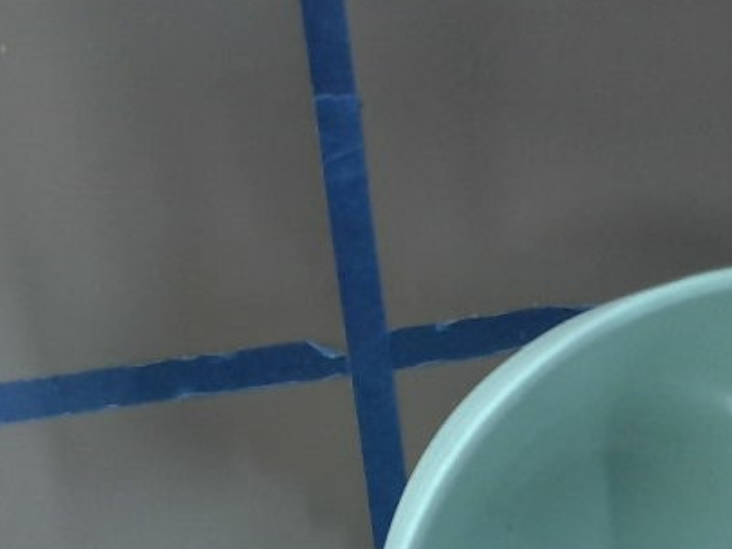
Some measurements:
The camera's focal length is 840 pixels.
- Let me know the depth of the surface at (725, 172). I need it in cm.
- 20 cm
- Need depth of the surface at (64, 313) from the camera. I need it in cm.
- 19 cm
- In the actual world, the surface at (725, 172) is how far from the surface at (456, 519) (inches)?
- 4 in
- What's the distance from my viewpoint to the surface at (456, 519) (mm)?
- 177 mm
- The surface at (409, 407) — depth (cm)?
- 20 cm
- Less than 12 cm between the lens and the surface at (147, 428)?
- no
